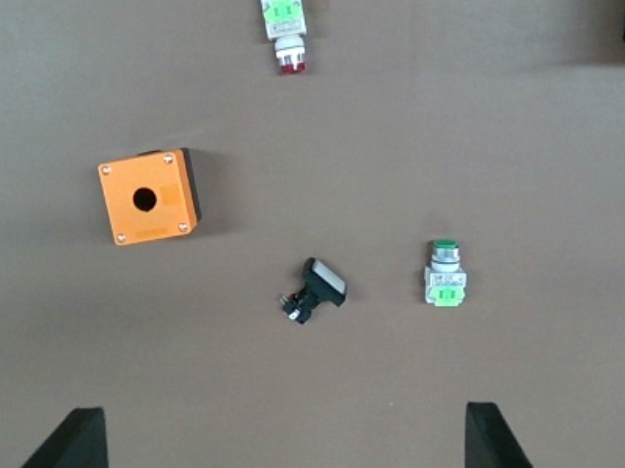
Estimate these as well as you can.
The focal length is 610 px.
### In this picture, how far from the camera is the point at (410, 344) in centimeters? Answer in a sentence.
I'd say 65.7 cm.

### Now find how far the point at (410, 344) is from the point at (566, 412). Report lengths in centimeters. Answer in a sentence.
They're about 19.3 cm apart.

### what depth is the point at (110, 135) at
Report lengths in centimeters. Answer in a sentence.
The camera is 60.3 cm from the point at (110, 135).

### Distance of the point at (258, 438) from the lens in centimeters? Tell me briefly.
Maybe 67.9 cm.

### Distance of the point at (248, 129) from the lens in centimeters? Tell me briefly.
About 60.4 cm from the camera.

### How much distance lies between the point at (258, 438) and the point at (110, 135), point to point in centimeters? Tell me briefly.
Roughly 35.7 cm.

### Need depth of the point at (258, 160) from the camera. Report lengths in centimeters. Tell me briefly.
Around 61.1 cm.

